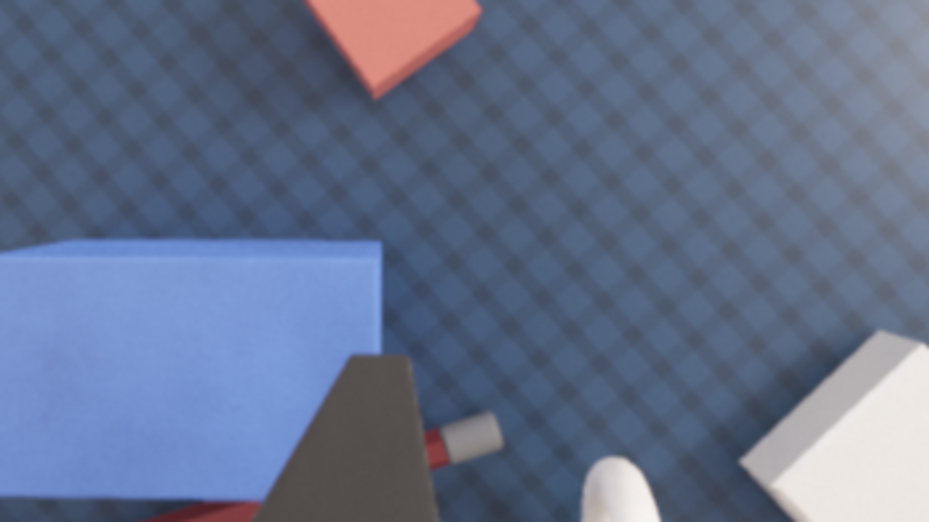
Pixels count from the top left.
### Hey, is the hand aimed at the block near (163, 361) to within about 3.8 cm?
no

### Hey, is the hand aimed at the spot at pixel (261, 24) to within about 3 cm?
no

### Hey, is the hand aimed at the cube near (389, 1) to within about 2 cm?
no

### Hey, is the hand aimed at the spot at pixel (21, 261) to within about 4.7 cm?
no

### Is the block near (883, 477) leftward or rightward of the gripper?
right

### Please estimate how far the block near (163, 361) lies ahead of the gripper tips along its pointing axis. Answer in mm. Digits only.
91

